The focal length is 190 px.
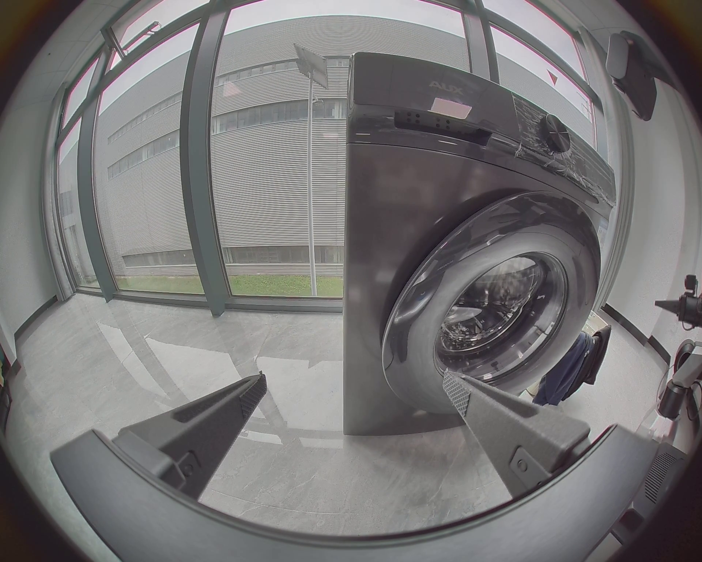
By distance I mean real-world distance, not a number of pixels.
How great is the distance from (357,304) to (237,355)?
0.797 meters

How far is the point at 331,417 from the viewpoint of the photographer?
0.559 metres

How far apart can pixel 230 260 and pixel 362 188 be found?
1114 millimetres

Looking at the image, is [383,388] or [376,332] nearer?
[376,332]

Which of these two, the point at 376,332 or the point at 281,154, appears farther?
the point at 281,154

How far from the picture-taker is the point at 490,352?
0.392 meters

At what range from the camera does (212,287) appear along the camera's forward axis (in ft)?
3.156

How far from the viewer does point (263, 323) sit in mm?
994

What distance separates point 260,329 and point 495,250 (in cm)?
104.6

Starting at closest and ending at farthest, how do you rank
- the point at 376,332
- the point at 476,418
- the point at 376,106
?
the point at 476,418
the point at 376,106
the point at 376,332

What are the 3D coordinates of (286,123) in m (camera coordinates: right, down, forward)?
(-0.306, -0.754, 0.722)

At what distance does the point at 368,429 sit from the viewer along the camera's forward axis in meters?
0.463

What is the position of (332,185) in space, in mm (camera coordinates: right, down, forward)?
(-88, -467, 871)

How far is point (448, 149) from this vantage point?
176 mm

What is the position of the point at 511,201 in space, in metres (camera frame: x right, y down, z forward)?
(0.187, -0.093, 0.169)

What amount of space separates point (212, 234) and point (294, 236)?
0.488m

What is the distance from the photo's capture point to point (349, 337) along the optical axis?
302mm

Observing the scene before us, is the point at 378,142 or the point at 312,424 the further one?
the point at 312,424

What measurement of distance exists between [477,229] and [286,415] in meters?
0.731

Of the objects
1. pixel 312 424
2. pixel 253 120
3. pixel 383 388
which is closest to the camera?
pixel 383 388

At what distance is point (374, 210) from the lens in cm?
21.5

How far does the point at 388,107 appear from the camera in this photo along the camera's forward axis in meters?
0.153

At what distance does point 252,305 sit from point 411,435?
3.482ft
